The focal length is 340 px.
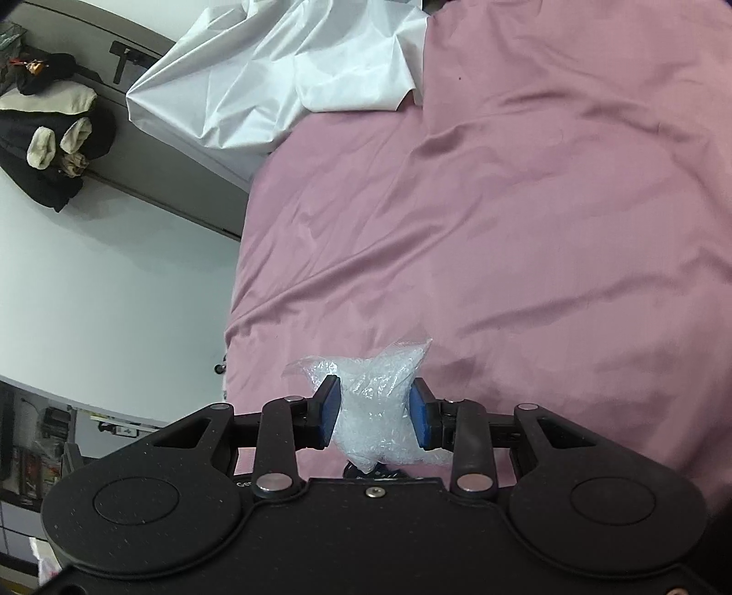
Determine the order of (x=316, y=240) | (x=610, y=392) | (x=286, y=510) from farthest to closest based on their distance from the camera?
1. (x=316, y=240)
2. (x=610, y=392)
3. (x=286, y=510)

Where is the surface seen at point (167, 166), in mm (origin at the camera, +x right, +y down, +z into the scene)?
(-791, -517, 1043)

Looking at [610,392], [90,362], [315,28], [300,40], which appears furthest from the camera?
[90,362]

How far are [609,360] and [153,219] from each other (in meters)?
1.531

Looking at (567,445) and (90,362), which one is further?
(90,362)

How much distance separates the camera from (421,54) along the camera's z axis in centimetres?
29.2

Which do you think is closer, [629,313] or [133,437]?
[629,313]

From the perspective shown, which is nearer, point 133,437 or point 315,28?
point 315,28

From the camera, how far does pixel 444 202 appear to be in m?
0.230

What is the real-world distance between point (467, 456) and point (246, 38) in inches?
30.03

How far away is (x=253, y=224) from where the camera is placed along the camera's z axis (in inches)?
19.12

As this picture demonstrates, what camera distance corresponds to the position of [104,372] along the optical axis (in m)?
0.886

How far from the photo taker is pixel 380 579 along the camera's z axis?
35mm

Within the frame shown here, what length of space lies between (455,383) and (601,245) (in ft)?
0.362

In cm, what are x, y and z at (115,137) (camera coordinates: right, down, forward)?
(-93.5, -59.7, 84.8)

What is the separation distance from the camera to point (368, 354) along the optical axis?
0.248 m

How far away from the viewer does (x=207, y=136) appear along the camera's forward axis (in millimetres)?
498

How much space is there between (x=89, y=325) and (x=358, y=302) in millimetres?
1169

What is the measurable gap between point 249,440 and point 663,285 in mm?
176

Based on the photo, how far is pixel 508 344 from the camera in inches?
6.66

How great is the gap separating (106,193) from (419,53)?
1.376 m

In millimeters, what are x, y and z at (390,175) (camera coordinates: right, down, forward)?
(13, -112, 284)

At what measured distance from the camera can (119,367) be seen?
938 mm
